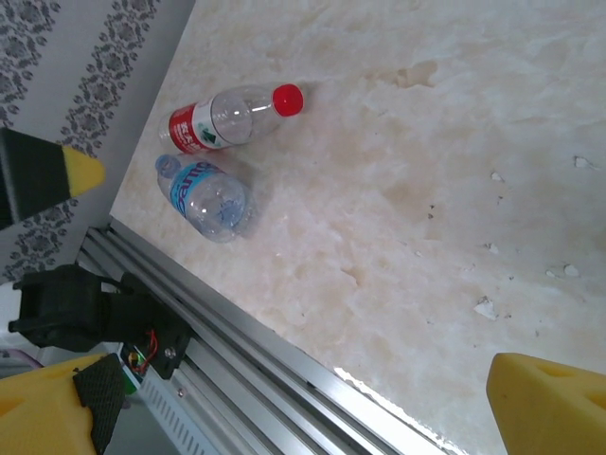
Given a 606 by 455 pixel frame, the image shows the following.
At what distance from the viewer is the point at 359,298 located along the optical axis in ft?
1.053

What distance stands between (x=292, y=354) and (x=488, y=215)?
0.210 metres

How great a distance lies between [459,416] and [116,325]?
1.269 feet

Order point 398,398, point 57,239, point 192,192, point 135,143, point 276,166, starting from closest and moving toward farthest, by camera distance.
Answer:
point 398,398, point 192,192, point 276,166, point 57,239, point 135,143

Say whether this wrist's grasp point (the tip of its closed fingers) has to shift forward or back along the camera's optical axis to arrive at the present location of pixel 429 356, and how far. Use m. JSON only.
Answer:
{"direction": "forward", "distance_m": 0.180}

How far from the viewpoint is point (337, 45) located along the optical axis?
1.366ft

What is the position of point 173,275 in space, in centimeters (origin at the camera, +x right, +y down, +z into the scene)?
(-17.7, 6.0, 50.7)

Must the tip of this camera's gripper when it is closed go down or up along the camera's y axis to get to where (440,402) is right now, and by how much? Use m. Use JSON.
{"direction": "down", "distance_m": 0.085}

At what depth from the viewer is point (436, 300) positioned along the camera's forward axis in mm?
281

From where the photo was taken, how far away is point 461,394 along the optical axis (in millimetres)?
254

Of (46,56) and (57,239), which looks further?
(57,239)

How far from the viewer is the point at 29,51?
58.8 cm

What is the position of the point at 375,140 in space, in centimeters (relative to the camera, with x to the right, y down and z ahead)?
(6.8, -8.5, 35.1)

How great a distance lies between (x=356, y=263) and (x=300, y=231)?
0.076 m

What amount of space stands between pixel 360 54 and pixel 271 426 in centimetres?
38.1

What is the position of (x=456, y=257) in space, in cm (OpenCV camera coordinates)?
(11.5, 1.9, 27.9)

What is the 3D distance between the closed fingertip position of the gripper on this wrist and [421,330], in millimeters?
212

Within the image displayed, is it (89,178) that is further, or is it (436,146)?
(436,146)

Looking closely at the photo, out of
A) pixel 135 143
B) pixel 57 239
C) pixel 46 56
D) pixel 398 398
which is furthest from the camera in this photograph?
pixel 135 143

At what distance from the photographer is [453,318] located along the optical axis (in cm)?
27.0

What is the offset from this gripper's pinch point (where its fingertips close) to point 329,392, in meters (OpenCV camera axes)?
(0.022, 0.102, 0.224)

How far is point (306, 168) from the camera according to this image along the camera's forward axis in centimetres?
39.9

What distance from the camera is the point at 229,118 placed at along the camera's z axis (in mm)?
430

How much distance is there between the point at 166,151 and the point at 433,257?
475mm

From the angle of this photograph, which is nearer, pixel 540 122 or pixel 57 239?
pixel 540 122

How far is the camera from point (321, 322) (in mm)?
339

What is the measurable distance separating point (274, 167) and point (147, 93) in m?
0.449
